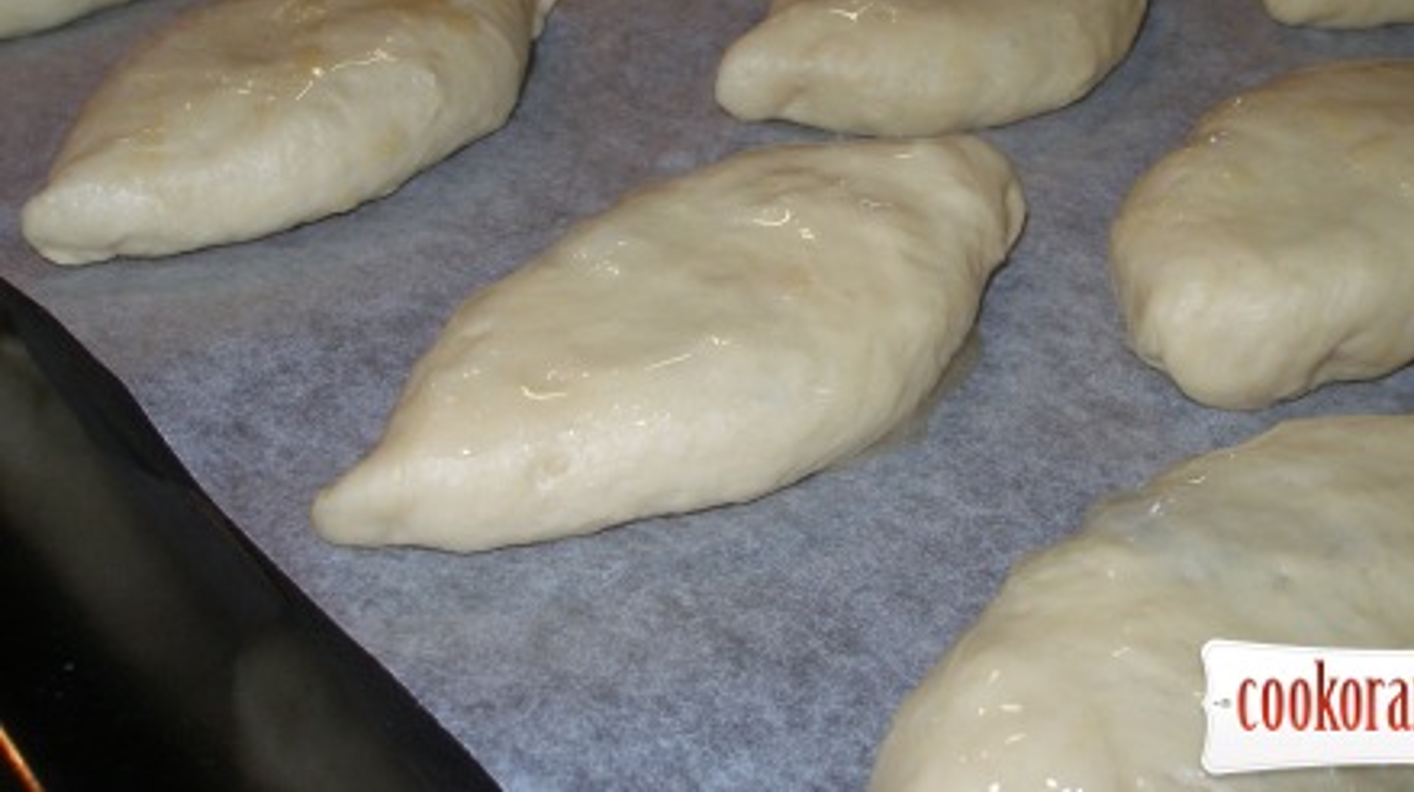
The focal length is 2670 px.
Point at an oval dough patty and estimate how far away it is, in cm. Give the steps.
Location: (694, 346)
Edges: (314, 519), (1016, 191)
Apparent span = sqrt((1016 - 314)^2 + (519 - 191)^2) = 775 px
Physical span ≈ 12.5 cm
Depth = focal length * physical span / apparent span = 2670 * 12.5 / 775 = 43.1 cm
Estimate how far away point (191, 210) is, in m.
0.473
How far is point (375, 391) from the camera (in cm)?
44.8
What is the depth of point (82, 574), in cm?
40.8
